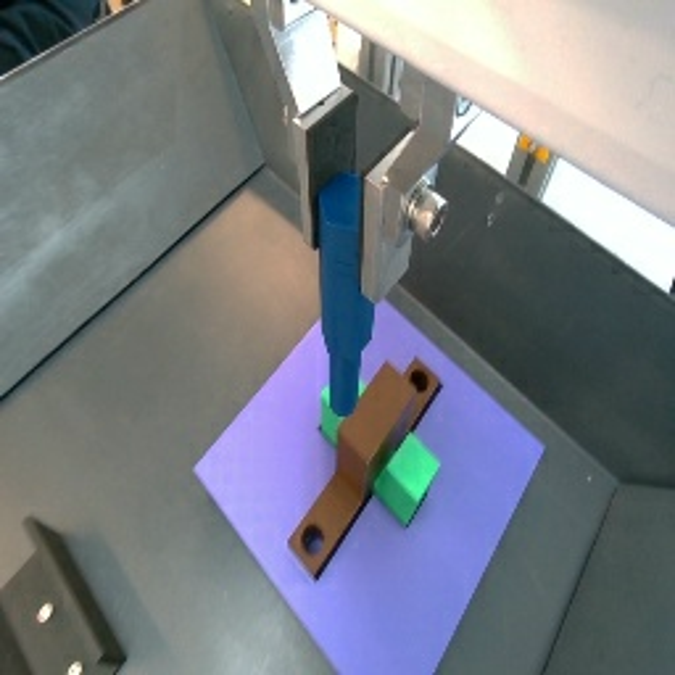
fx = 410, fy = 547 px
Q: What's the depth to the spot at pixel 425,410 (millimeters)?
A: 402 mm
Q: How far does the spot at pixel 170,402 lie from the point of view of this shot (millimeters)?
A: 458 mm
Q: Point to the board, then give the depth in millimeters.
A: 278,465, 373 mm
